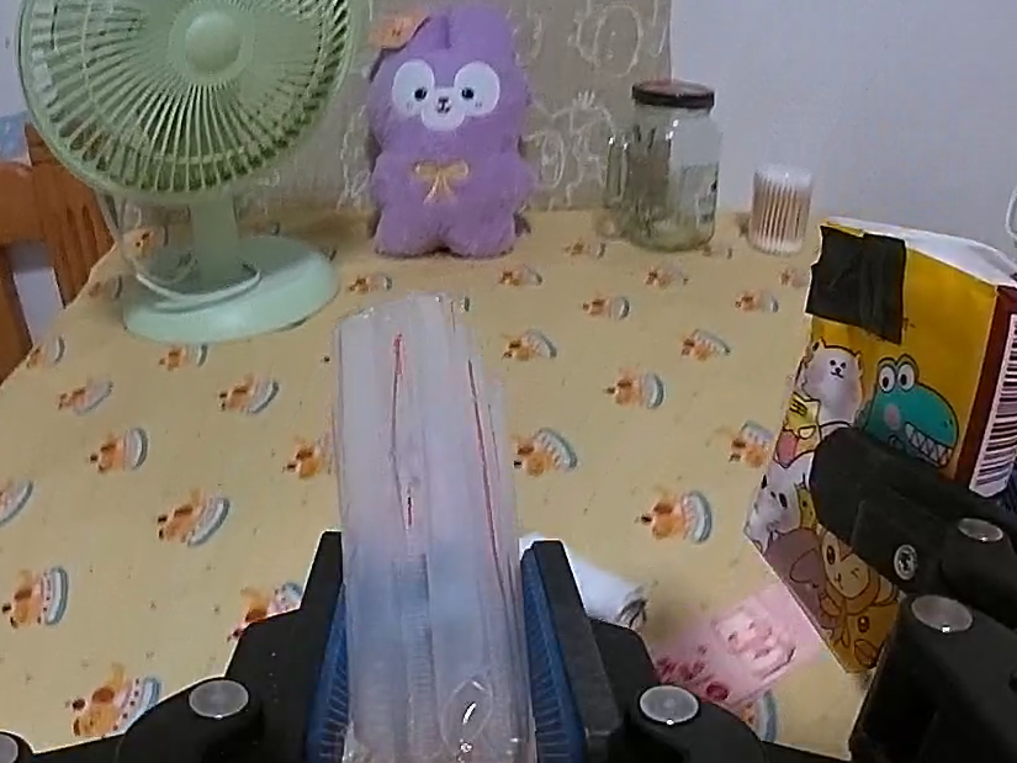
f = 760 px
Prompt: Quick check: width of the purple plush toy in cm?
Response: 12.8 cm

Prompt: Which of the purple plush toy and the green fan is at the front, depth-wise?
Response: the green fan

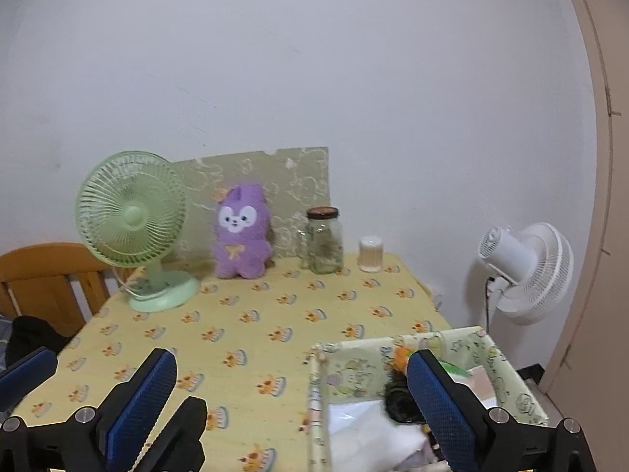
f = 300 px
Prompt: Quick check: width of the purple plush in cm?
Response: 12.4 cm

Prompt: Which of the green fan and the patterned fabric bin is at the front, depth-wise?
Response: the patterned fabric bin

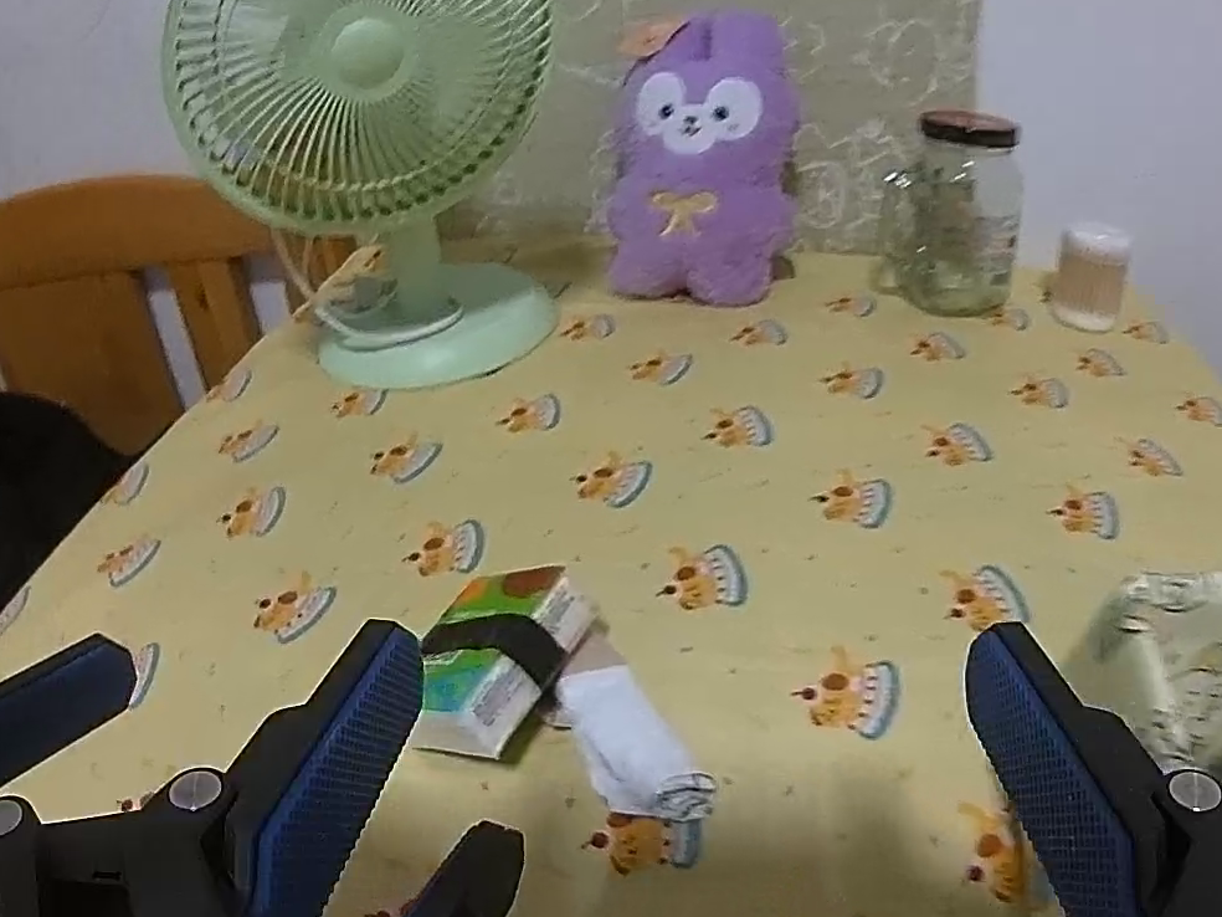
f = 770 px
Prompt: Quick check: width of the purple plush bunny in cm?
Response: 12.3 cm

Prompt: Which of the purple plush bunny and the green fan is at the front, depth-wise?
Response: the green fan

